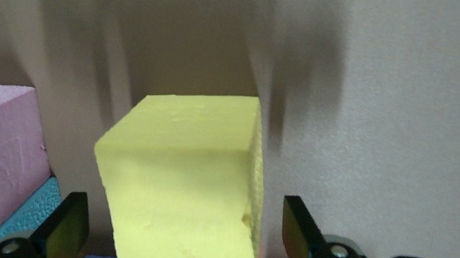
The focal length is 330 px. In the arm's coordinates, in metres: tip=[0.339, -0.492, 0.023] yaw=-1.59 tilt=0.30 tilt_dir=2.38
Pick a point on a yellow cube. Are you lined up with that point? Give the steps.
Yellow cube: at (183, 182)
Spot straight below the gripper: (186, 212)
Offset right in the picture ≈ 0.008 m
Offset up in the picture ≈ 0.037 m
Picture right, in the arm's axes = (cos(yaw), sin(yaw)) = (cos(-1.59), sin(-1.59)) = (-0.019, -1.000)
Picture up, in the arm's axes = (-sin(yaw), cos(yaw)) = (1.000, -0.019)
Move = offset right · picture right + offset up · picture up = 0.008 · (-0.019, -1.000) + 0.037 · (1.000, -0.019) = (0.037, -0.009) m
Target = tip + move = (0.339, -0.492) + (0.037, -0.009) = (0.376, -0.501) m
Length of the move = √(0.037² + (-0.009)²) = 0.038 m
Lined up (within 0.02 m)? 0.038 ≥ 0.02, so no
